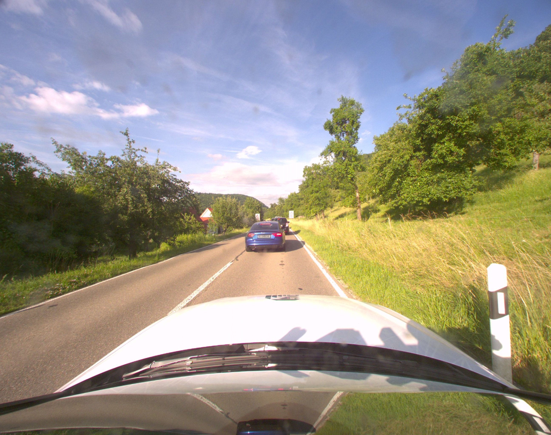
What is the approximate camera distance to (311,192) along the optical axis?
29154 millimetres

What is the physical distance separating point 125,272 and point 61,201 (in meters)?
4.14

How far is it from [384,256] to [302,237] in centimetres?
916

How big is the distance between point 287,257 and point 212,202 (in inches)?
1106

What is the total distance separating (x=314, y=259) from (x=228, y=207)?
2693cm

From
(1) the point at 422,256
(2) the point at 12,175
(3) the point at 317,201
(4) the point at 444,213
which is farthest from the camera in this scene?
(3) the point at 317,201

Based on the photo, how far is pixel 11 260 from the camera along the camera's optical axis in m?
5.78

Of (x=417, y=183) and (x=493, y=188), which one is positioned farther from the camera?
(x=493, y=188)

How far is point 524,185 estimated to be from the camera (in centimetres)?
1011

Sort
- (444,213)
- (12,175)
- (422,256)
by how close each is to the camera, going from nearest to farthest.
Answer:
(422,256), (12,175), (444,213)

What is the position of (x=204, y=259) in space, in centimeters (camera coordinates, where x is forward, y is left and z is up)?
(789, 287, -164)

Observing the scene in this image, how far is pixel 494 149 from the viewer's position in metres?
9.78

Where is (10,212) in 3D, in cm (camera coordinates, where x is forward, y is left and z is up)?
(596, 776, 10)

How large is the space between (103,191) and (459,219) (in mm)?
19769

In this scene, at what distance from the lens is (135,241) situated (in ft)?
41.4

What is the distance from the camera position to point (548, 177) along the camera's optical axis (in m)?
10.4

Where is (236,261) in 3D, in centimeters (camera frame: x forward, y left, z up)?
(736, 153, -158)

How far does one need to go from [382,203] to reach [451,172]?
391cm

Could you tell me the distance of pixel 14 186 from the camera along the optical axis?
250 inches

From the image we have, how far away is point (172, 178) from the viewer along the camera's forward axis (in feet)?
47.7

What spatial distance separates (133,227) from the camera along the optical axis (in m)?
13.0

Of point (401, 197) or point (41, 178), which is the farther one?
point (401, 197)

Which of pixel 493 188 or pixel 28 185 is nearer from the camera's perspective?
pixel 28 185
